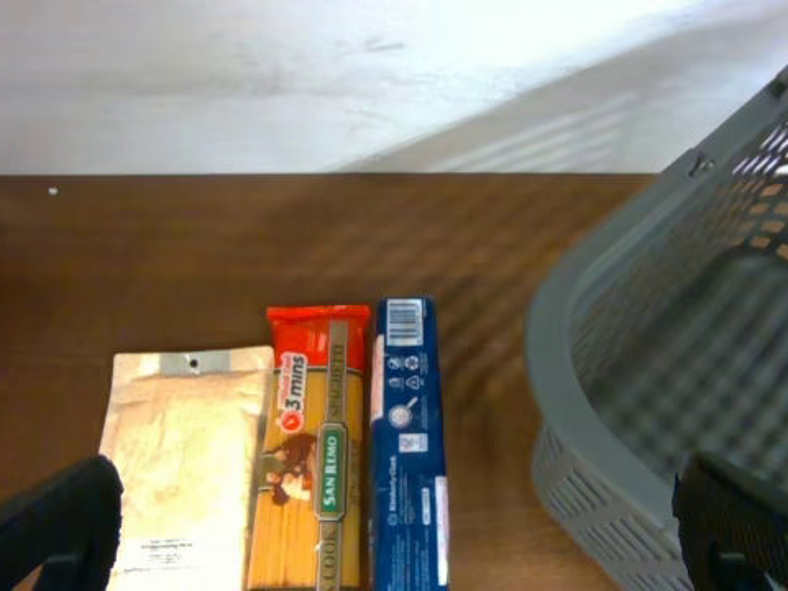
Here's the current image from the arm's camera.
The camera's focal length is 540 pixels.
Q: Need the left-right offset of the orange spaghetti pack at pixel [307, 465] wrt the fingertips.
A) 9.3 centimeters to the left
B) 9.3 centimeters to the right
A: A
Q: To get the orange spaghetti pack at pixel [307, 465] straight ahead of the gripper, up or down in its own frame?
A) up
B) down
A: B
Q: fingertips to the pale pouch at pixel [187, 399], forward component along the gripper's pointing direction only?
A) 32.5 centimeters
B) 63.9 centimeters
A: A
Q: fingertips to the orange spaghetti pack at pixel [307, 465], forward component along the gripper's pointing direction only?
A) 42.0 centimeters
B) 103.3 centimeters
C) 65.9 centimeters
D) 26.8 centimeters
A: D
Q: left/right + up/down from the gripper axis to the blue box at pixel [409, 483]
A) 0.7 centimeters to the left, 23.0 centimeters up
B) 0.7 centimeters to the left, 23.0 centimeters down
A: B
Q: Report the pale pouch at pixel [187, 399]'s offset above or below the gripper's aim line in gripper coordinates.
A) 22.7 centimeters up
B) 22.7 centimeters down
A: B
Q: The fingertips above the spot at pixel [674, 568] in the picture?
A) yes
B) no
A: A
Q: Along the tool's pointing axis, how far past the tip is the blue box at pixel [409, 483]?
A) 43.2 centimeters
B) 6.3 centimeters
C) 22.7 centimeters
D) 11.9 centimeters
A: C
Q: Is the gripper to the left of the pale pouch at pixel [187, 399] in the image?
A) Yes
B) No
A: B
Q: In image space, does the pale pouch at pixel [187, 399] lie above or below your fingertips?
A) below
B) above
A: B
